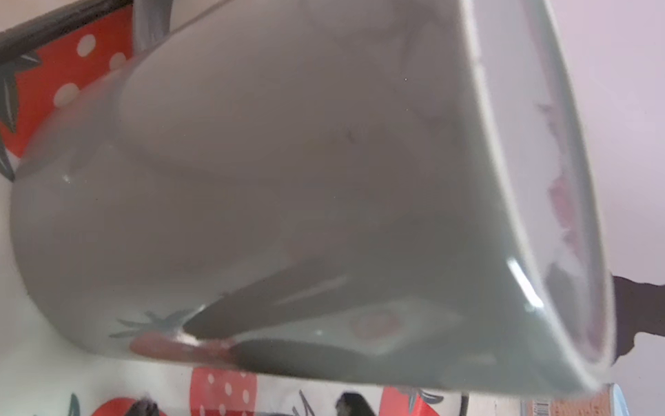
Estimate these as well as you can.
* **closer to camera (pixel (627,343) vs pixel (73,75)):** pixel (73,75)
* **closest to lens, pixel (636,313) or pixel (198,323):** pixel (198,323)
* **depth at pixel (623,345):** 542 mm
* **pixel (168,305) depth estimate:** 85 mm
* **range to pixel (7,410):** 103 mm
